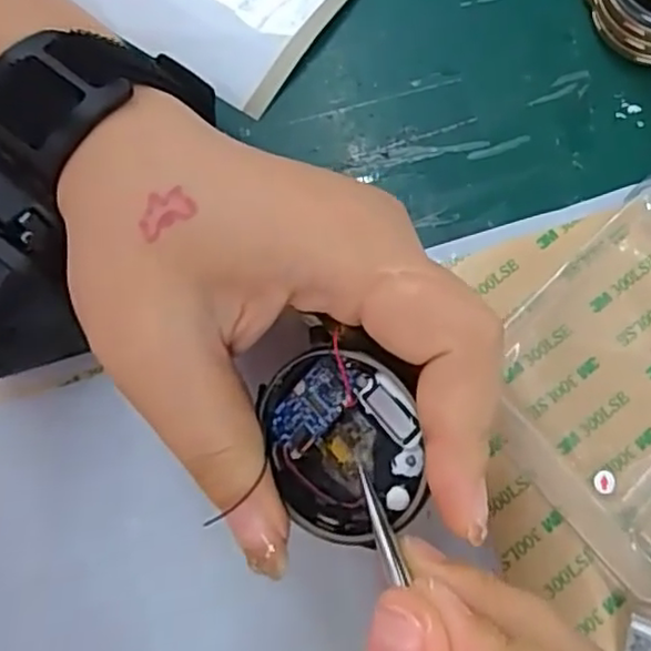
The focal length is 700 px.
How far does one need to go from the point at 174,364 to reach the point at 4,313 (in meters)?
0.055

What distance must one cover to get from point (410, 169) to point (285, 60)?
2.44 inches

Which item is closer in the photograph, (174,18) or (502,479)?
(502,479)

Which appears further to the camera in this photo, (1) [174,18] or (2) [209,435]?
(1) [174,18]

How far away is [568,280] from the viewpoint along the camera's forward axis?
21.2 cm

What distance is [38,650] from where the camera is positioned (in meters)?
0.231

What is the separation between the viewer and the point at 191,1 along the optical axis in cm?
25.4

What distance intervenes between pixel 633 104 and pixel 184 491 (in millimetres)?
187

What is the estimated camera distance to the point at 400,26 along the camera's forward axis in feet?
0.780

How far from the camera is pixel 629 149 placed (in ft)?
0.708

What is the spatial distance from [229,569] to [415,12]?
0.617 ft

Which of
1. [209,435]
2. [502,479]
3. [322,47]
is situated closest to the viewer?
[209,435]

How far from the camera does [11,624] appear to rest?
0.234 m

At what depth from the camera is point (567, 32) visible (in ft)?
0.737

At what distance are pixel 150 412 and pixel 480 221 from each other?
114mm

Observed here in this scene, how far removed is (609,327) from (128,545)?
0.152 metres

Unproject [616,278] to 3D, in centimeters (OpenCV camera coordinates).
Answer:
(9.3, -1.5, 20.9)

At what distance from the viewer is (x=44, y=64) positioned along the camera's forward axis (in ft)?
0.622

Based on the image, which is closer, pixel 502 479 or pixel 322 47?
pixel 502 479

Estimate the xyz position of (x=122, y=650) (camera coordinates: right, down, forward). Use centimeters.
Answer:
(-4.9, 8.2, 22.2)

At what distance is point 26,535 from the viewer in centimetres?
23.6

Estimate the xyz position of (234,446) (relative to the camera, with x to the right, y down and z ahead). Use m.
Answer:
(-0.018, 0.024, 0.171)

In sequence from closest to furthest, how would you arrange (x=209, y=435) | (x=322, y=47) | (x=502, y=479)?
(x=209, y=435), (x=502, y=479), (x=322, y=47)
